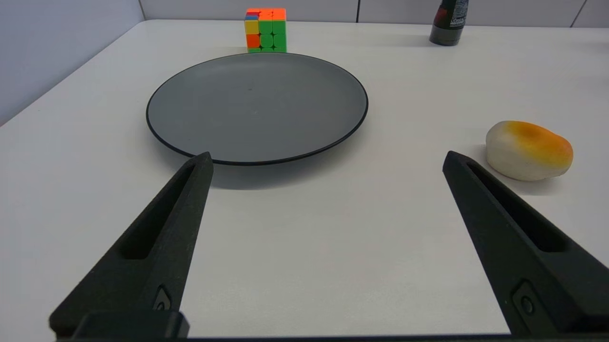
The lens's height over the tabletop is 7.0 in.
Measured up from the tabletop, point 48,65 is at 0.7 in.
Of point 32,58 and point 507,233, point 507,233 is higher.
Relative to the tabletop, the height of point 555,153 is 1.2 in.
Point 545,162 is 1.0 in above the tabletop.
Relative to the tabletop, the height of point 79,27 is 1.5 in.
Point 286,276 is 0.0 in above the tabletop.
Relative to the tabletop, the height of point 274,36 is 1.4 in.
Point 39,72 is 0.7 in above the tabletop.
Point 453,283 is 0.0 in above the tabletop.
